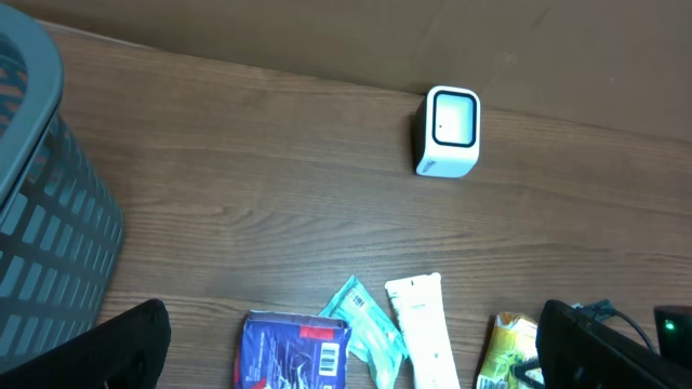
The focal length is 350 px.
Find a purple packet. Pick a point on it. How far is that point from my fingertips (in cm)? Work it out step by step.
Where the fingertips would meet: at (344, 319), depth ≈ 9.5 cm
Purple packet: at (292, 356), depth ≈ 37.8 cm
Forward = object depth - fingertip depth = 37.8 - 9.5 = 28.3 cm
Right of the fingertips ≈ -5.9 cm
Down from the fingertips ≈ 14.0 cm
Total distance = √(forward² + right² + down²) = √(28.3² + (-5.9)² + 14.0²) = 32.1 cm
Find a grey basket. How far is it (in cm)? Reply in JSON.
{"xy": [61, 214], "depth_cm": 27.8}
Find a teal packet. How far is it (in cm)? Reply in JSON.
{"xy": [375, 345], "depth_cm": 43.4}
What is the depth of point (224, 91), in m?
0.560
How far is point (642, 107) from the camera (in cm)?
64.3
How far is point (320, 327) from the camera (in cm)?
39.2
